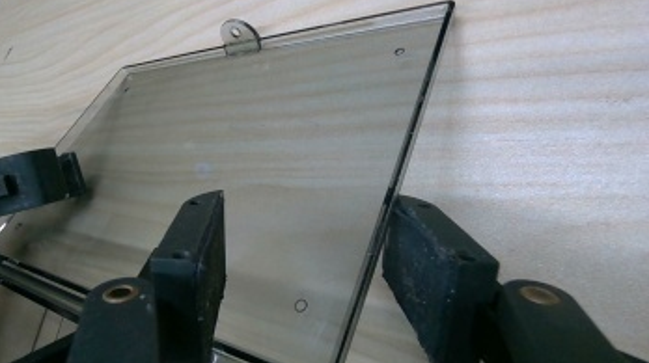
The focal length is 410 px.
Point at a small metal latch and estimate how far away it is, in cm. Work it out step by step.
Position in the image: (237, 32)
Edge pixels: (237, 20), (243, 53)
Span in the image = √((243 - 237)² + (53 - 20)²) = 34 px
True span ≈ 1.6 cm
Distance = focal length × true span / span in the image = 410 × 1.6 / 34 = 19.3 cm
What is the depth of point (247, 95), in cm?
17.6
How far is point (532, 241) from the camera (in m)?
0.101
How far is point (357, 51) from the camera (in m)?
0.150
